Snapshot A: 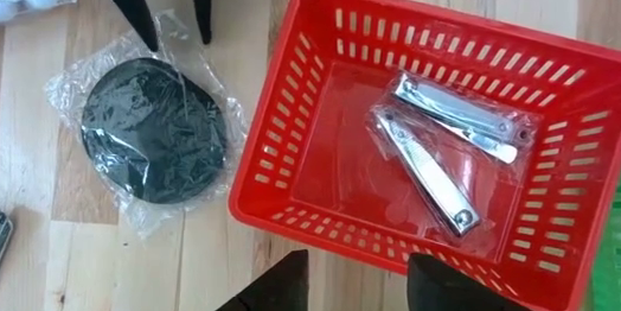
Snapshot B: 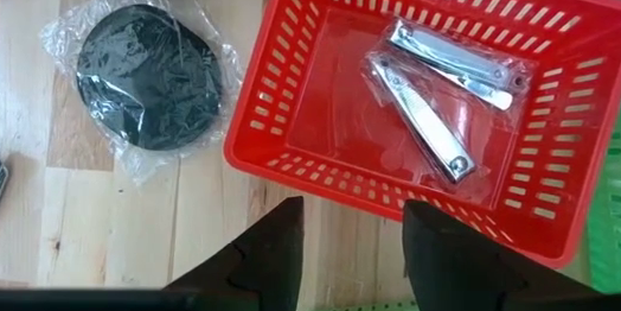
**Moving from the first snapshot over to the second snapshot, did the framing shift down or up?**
down

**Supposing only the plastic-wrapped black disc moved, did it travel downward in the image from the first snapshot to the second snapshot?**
no

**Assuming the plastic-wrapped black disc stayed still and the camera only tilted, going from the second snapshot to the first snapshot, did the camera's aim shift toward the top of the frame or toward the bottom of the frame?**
toward the top of the frame

